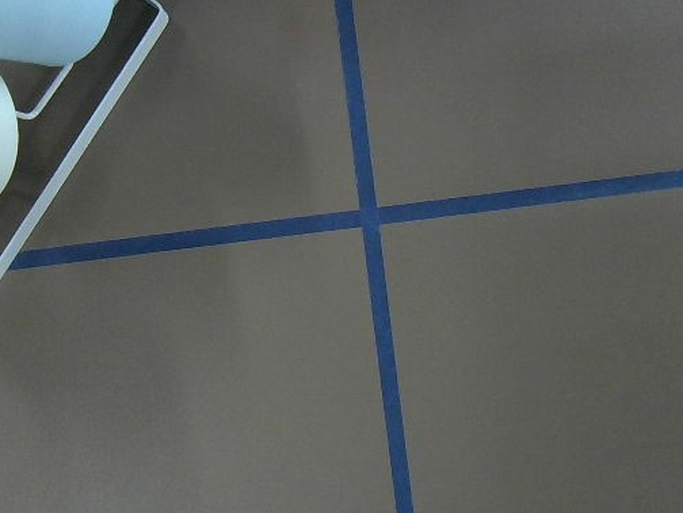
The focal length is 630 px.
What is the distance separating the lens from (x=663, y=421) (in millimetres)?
362

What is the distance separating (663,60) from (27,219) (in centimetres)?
36.6

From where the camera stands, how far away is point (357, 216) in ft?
1.174

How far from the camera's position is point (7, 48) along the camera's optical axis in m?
0.247

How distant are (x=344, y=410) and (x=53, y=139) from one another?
8.83 inches

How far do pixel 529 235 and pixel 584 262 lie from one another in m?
0.035

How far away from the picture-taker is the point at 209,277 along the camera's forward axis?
1.173 ft

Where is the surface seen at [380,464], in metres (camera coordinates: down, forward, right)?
(0.120, 0.361, 0.022)

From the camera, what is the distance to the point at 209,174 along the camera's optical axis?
0.356 meters

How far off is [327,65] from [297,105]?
0.090ft

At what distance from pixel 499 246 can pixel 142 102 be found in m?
0.217

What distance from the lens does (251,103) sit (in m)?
0.355

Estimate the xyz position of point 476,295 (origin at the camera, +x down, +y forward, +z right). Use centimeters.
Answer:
(2.2, 36.0, 7.7)

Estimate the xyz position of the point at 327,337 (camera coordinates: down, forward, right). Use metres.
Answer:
(0.046, 0.359, -0.008)

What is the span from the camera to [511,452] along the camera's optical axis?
0.362 metres

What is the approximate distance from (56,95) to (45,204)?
0.199ft

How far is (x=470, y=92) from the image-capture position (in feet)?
1.171

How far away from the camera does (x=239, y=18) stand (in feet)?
1.163
